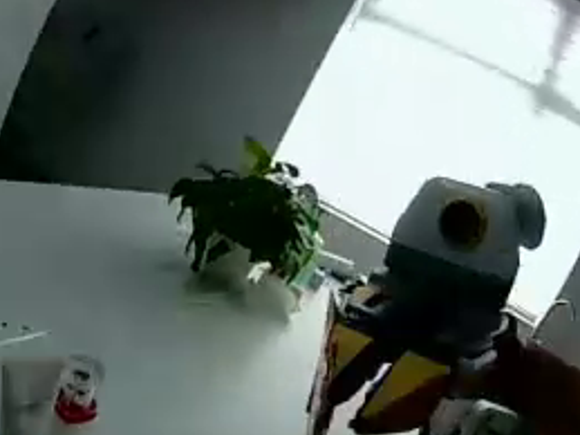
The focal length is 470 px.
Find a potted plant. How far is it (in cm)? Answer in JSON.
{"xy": [251, 214], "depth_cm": 110.4}
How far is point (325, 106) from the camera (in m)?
2.663
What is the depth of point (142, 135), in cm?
295.6
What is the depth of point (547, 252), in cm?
227.9
